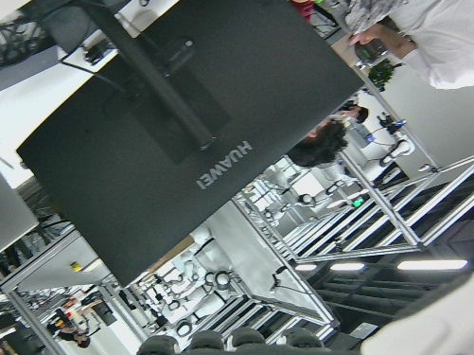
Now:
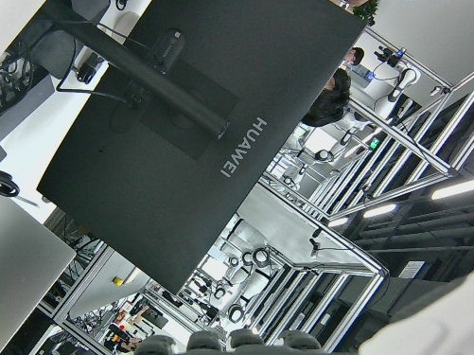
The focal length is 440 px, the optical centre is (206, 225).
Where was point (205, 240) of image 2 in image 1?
[167, 242]
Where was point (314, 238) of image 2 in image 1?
[277, 274]
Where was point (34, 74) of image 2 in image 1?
[42, 41]
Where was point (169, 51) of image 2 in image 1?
[177, 57]
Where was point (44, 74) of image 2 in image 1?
[52, 44]
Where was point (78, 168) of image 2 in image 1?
[60, 141]
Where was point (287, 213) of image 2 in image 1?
[258, 245]
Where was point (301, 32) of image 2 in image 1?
[303, 73]
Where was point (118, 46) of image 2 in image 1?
[129, 39]
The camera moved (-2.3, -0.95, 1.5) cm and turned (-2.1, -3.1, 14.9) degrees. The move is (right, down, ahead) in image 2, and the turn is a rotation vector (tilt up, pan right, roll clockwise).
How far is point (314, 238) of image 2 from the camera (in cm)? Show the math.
In image 1: (277, 274)
Lens distortion: small
With the camera's turn undone = (277, 274) rotated by (2.1, 3.1, -14.9) degrees = (309, 235)
Shift in x = 309 - 314 = -5 px, too small to triangulate
Estimated depth ≈ 225.4 cm
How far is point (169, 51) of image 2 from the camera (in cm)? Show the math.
In image 1: (177, 57)
Lens distortion: small
With the camera's turn undone = (177, 57) rotated by (2.1, 3.1, -14.9) degrees = (156, 50)
Shift in x = 156 - 169 = -13 px
Pixels from centre = 156 - 206 = -50 px
Depth = (focal length * move right - pixels from centre * move ahead) / shift = (440 * (-2.3) - (-50) * 1.5) / (-13) = (-1012 - (-75)) / (-13) = -937 / (-13) = 72.1 cm
